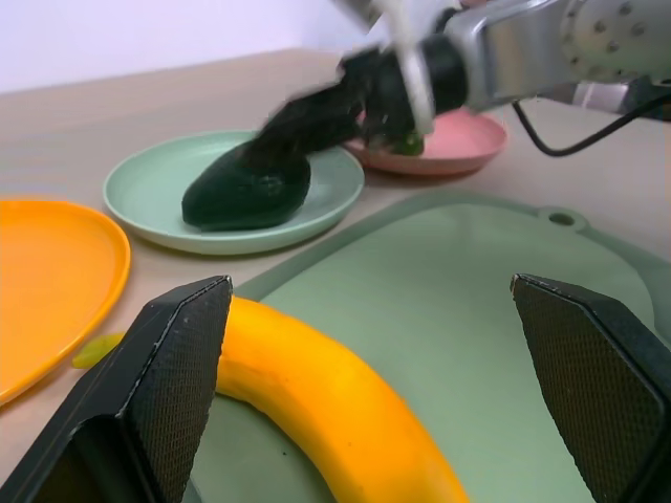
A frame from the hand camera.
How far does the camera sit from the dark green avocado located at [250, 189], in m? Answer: Depth: 0.259 m.
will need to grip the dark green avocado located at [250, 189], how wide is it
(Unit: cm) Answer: About 5.4 cm, judging by the image.
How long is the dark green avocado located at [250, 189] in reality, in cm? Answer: It measures roughly 7.7 cm.
